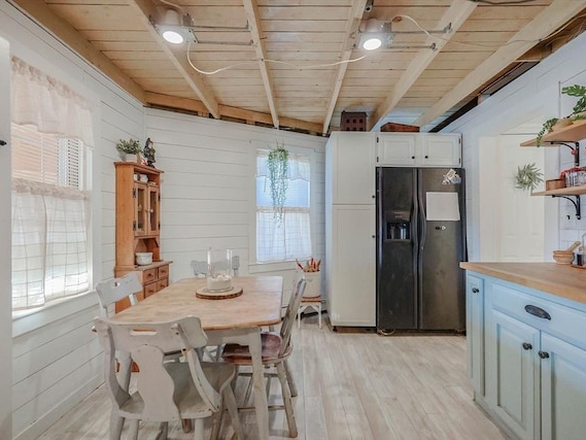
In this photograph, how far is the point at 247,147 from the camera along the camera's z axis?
3.84m

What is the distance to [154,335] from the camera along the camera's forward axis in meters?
1.22

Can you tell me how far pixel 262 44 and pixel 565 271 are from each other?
2.48 meters

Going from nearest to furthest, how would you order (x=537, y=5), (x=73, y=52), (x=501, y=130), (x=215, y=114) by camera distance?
(x=537, y=5) → (x=73, y=52) → (x=501, y=130) → (x=215, y=114)

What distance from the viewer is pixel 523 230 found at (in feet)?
10.3

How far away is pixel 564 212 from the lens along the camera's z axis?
6.69ft

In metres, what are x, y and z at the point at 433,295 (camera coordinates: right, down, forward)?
(1.59, 0.85, 3.31)

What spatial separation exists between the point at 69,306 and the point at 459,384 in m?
2.99

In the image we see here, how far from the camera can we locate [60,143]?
7.05 feet

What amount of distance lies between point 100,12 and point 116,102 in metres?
0.91

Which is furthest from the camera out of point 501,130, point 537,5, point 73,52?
point 501,130

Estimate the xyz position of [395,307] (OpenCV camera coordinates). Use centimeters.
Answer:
(118, 99, 334)

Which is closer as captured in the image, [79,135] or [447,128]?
[79,135]

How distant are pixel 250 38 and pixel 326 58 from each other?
634 mm

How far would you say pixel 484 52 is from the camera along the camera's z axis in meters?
2.35

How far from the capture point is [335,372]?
2562mm

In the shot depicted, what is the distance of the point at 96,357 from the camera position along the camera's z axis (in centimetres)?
245

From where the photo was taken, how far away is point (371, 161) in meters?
3.45

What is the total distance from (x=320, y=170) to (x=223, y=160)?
4.51 ft

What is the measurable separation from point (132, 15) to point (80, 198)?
1336mm

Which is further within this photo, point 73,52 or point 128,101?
point 128,101

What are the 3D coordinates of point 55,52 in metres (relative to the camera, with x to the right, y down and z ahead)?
(-1.61, -1.14, 2.07)
